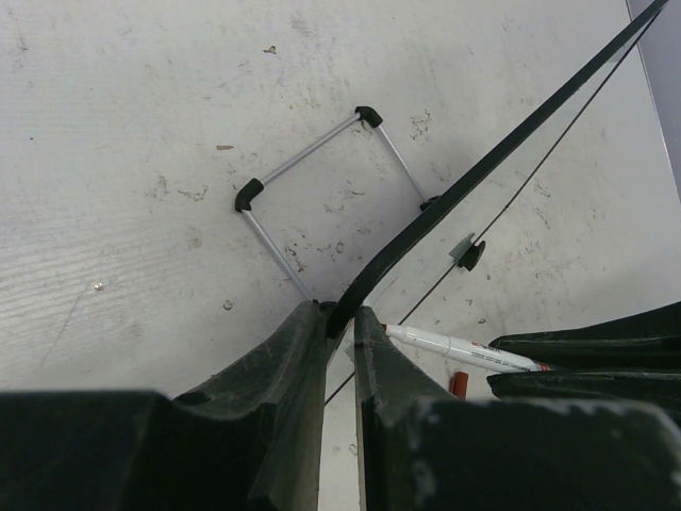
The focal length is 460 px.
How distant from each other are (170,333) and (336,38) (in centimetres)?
27.5

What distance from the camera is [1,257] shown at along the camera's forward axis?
24.8 centimetres

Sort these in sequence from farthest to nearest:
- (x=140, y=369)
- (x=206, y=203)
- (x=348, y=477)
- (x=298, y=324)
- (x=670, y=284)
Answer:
(x=670, y=284), (x=348, y=477), (x=206, y=203), (x=140, y=369), (x=298, y=324)

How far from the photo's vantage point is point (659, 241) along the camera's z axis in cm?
64.9

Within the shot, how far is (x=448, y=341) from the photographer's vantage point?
201mm

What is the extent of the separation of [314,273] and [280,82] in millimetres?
148

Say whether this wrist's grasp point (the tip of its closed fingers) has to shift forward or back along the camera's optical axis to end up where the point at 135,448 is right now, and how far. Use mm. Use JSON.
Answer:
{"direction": "back", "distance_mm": 116}

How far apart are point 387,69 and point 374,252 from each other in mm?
171

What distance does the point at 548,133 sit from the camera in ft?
1.76

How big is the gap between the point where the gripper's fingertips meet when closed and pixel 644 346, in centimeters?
15.0

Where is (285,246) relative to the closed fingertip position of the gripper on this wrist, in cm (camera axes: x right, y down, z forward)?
(-3.9, -2.5, 18.8)

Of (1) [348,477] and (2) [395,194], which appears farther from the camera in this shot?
(2) [395,194]

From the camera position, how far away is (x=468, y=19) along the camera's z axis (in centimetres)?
49.2

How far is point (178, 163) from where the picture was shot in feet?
1.00

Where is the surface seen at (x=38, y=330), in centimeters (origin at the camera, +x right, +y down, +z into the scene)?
(-16.3, 4.1, 25.1)

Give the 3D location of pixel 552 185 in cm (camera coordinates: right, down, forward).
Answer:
(24.7, -8.1, 52.6)

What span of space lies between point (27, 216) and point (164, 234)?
72 mm

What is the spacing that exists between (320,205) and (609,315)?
1.341 ft

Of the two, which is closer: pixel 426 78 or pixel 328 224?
pixel 328 224

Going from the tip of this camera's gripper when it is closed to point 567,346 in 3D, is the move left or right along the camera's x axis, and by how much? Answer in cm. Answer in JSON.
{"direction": "right", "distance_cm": 10.6}

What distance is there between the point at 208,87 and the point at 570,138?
0.45 metres

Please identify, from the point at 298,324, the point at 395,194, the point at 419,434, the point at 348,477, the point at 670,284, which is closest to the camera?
the point at 419,434

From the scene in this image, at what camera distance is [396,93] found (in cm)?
41.8

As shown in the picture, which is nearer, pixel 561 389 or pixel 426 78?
pixel 561 389

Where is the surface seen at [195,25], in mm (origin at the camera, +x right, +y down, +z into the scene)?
(-102, -162, 326)

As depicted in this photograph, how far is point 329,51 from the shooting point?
1.264 ft

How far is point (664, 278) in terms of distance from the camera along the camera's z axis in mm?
640
